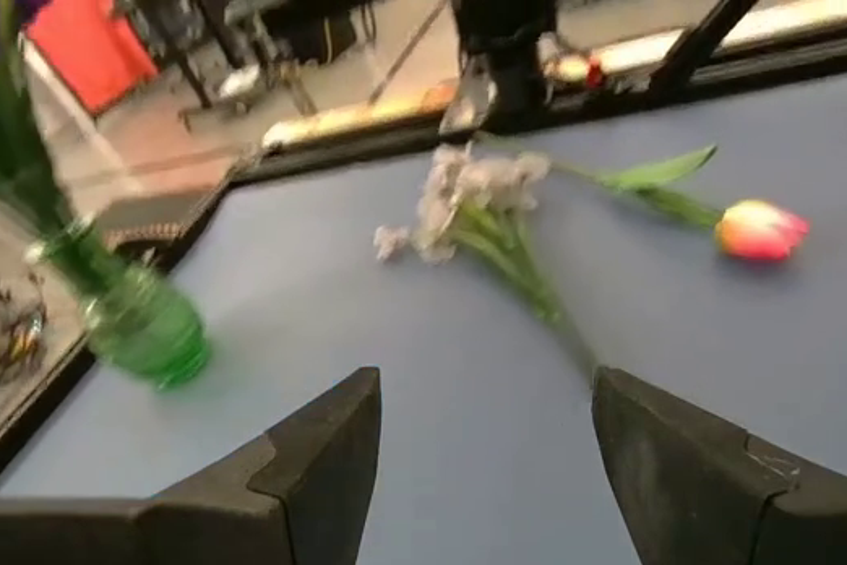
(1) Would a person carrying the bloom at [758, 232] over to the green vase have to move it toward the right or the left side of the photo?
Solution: Left
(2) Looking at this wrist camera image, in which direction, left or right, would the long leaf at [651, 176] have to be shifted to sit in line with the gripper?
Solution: Left
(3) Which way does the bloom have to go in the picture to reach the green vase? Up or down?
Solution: Down
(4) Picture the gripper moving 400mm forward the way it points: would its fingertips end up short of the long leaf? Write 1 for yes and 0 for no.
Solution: 0
